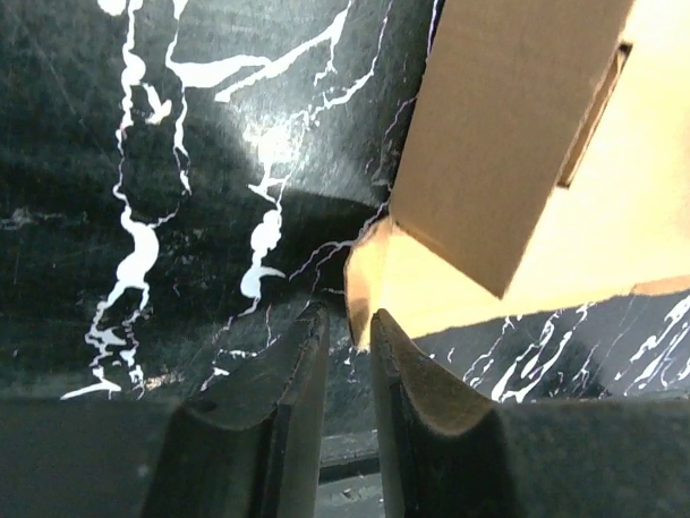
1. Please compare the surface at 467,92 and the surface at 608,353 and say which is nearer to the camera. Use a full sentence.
Looking at the surface at 467,92 and the surface at 608,353, the camera sits closer to the surface at 467,92.
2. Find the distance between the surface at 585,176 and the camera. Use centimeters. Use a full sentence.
The surface at 585,176 has a depth from the camera of 11 cm.
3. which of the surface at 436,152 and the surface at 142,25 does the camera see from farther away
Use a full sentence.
From the camera's viewpoint, the farther of the surface at 436,152 and the surface at 142,25 is the surface at 436,152.
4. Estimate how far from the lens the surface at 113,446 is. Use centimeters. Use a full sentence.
In this image, the depth of the surface at 113,446 is roughly 3 cm.
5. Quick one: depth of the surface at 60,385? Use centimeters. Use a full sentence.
Relative to the camera, the surface at 60,385 sits at a depth of 13 cm.
